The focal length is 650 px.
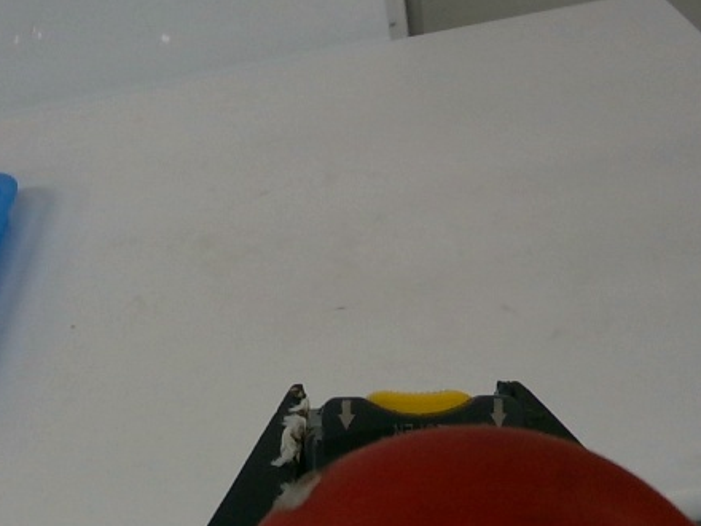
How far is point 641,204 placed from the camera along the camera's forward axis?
0.439m

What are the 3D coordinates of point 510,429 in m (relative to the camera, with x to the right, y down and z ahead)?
(0.019, 0.020, 0.077)

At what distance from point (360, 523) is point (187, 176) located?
0.503m

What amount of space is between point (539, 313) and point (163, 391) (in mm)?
232

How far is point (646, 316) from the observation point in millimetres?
375

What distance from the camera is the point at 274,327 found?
1.350 feet

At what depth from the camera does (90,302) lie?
1.483 ft

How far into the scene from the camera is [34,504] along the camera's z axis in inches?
13.69

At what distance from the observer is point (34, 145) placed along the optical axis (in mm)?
611

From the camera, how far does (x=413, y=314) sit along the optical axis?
15.84 inches

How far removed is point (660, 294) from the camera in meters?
0.385

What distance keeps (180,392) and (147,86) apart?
0.403 m

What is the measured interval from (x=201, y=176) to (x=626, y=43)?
0.394 metres

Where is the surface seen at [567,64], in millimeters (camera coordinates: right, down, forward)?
(192, -175, 568)

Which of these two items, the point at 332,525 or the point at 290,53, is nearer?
the point at 332,525

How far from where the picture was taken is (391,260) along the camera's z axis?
43.7 centimetres

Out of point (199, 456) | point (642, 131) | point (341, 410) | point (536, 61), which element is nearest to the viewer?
point (341, 410)

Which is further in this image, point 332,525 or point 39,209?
point 39,209

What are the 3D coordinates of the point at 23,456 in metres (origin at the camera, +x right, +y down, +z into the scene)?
(-0.189, 0.112, 0.370)

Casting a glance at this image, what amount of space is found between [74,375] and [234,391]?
0.110 m

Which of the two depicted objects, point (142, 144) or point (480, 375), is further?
point (142, 144)

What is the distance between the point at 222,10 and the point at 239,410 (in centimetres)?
43.6

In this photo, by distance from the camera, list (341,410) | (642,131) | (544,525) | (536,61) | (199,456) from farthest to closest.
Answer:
(536,61) > (642,131) > (199,456) > (341,410) > (544,525)
